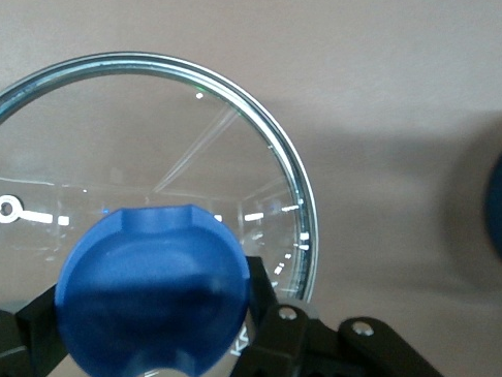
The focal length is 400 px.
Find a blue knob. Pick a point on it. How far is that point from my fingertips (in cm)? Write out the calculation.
Where the fingertips would meet: pixel (170, 290), depth: about 16.4 cm
Blue knob: pixel (152, 294), depth: about 12.6 cm
Forward = object depth - fingertip depth = 12.6 - 16.4 = -3.8 cm
Right of the fingertips: about -0.3 cm
Down from the fingertips: about -1.3 cm
Total distance = sqrt(forward^2 + right^2 + down^2) = sqrt((-3.8)^2 + (-0.3)^2 + (-1.3)^2) = 4.0 cm
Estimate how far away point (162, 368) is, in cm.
12.3
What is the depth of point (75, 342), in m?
0.117
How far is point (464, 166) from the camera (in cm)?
35.1
